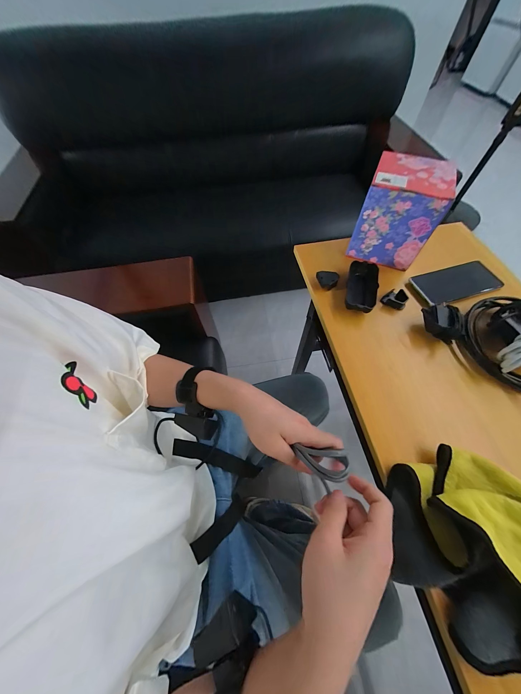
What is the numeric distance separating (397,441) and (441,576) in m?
0.135

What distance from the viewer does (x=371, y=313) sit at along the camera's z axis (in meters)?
0.419

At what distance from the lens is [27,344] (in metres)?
0.200

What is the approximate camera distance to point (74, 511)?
176 mm

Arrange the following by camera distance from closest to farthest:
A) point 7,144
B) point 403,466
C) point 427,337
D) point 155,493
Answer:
point 155,493
point 403,466
point 427,337
point 7,144

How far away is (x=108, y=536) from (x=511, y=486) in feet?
1.355

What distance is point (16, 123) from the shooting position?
101.9 centimetres

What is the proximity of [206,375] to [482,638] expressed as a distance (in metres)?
0.381

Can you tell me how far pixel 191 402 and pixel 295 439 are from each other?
155 mm

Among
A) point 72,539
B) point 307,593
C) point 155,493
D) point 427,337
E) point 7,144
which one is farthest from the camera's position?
point 7,144

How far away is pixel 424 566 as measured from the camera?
9.75 inches

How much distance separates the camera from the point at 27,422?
169mm

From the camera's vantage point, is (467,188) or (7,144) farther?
(467,188)

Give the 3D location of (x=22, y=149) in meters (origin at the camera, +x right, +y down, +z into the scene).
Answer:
(-1.097, -0.910, 1.080)

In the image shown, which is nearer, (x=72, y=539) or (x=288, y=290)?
(x=72, y=539)

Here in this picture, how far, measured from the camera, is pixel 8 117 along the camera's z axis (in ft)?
3.319

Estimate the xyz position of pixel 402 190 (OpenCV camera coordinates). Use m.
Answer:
(0.222, -0.246, 0.368)

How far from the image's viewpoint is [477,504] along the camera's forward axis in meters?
0.248

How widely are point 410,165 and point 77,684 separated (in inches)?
27.41

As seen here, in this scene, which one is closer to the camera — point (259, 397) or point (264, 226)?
point (259, 397)

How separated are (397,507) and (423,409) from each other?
14.7 cm

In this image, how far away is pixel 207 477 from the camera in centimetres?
44.1

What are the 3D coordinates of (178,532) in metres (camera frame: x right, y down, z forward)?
(-0.116, 0.263, 0.332)
